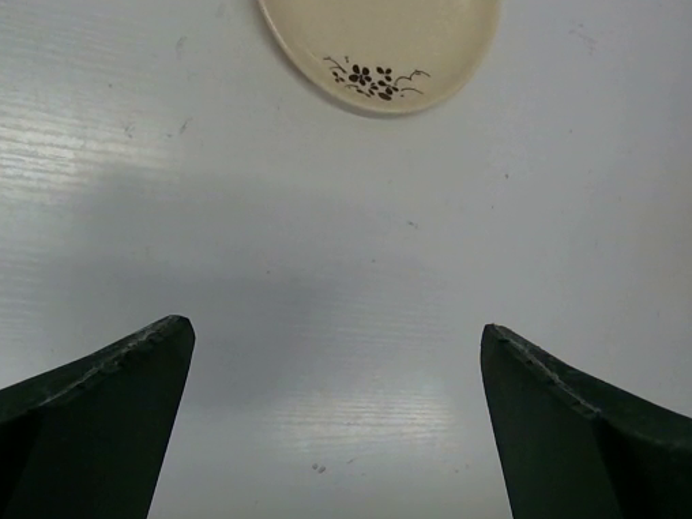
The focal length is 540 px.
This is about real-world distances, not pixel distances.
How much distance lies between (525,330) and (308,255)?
0.564 ft

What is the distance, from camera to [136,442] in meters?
0.115

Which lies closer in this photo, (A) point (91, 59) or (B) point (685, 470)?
(B) point (685, 470)

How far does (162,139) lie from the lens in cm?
26.4

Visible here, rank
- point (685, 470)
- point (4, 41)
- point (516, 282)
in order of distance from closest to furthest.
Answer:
point (685, 470) < point (4, 41) < point (516, 282)

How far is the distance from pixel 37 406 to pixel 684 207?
1.563 feet

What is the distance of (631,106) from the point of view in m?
0.389

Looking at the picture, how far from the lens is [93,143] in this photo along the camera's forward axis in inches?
9.92

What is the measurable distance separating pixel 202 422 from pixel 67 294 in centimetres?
9.6

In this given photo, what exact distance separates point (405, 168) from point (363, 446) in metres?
0.173

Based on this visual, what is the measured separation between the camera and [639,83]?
1.281 feet

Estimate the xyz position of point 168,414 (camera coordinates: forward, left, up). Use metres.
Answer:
(0.136, 0.045, -0.040)

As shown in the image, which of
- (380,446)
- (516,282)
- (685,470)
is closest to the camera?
(685,470)

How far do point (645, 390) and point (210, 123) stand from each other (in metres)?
0.398

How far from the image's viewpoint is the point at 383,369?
1.084 feet

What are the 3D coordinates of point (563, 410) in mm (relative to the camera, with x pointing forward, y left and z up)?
(89, -37, -26)

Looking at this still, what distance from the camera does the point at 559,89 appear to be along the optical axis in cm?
36.1

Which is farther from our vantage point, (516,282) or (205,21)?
(516,282)

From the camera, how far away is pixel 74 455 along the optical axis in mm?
91

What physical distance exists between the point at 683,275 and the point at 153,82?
0.425 metres

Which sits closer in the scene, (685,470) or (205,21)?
(685,470)

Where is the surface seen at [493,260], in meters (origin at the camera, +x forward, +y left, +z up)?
(0.355, -0.099, -0.001)

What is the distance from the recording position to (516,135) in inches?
13.80
